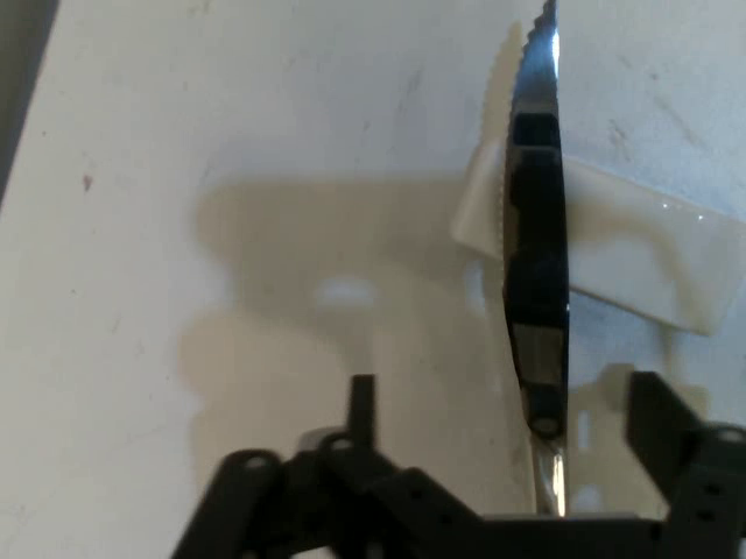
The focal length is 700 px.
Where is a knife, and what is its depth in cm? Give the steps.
Location: (534, 224)
Endpoints: (504, 258), (567, 257)
Size in the image = √((567 − 504)² + (258 − 257)²) = 63 px
Physical size ≈ 1.5 cm
Depth = focal length × physical size ÷ size in the image = 700 × 1.5 ÷ 63 = 16.7 cm
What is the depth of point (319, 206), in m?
0.216
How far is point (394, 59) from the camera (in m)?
0.208
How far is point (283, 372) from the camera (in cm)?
22.3
